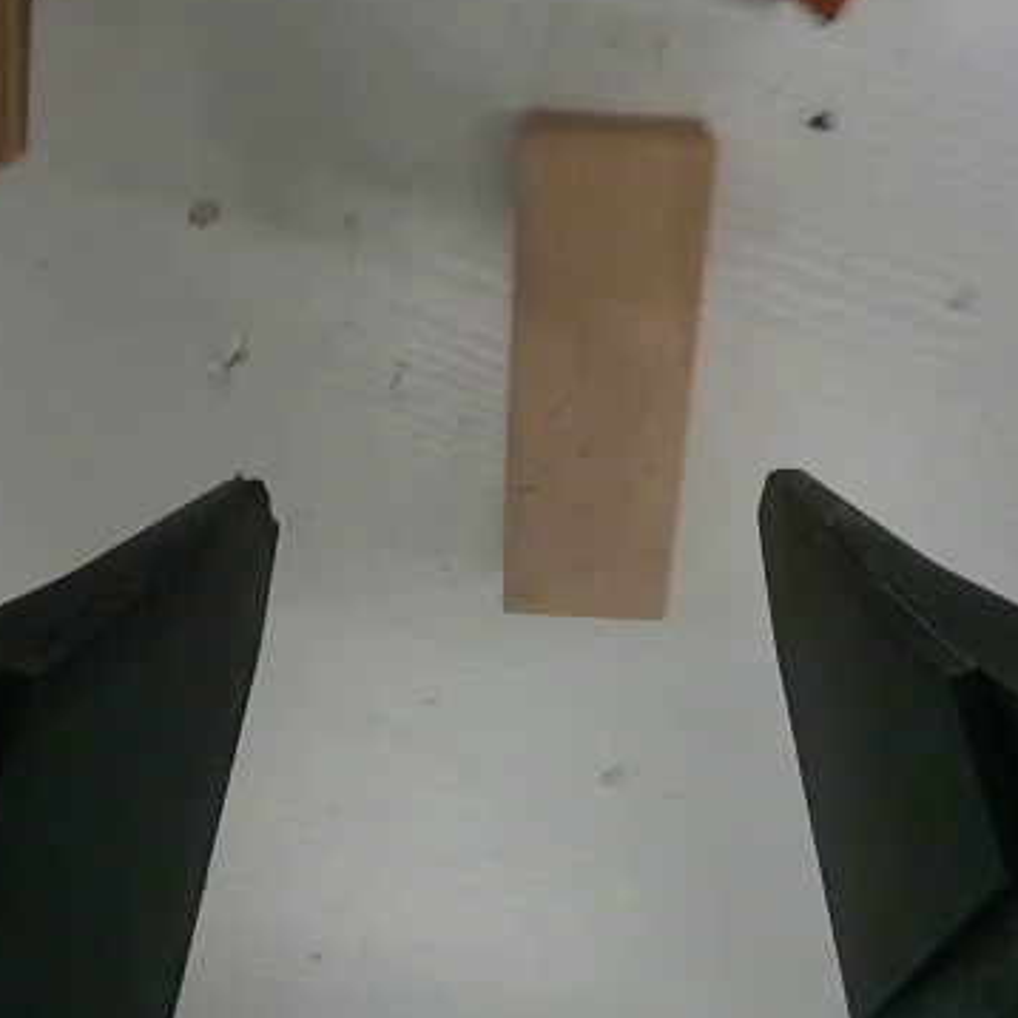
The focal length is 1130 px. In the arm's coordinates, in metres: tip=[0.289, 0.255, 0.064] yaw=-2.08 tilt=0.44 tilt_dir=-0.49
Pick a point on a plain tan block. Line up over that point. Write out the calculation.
Plain tan block: at (615, 189)
Going straight down, the gripper lands at: (523, 375)
Offset right in the picture ≈ 0.015 m
Offset up in the picture ≈ 0.031 m
Picture right, in the arm's axes = (cos(yaw), sin(yaw)) = (cos(-2.08), sin(-2.08)) = (-0.487, -0.873)
Picture up, in the arm's axes = (-sin(yaw), cos(yaw)) = (0.873, -0.487)
Move = offset right × picture right + offset up × picture up = 0.015 × (-0.487, -0.873) + 0.031 × (0.873, -0.487) = (0.020, -0.028) m
Target = tip + move = (0.289, 0.255) + (0.020, -0.028) = (0.309, 0.227) m
Length of the move = √(0.020² + (-0.028)²) = 0.034 m
Already lined up (within 0.02 m)? 0.034 ≥ 0.02, so no
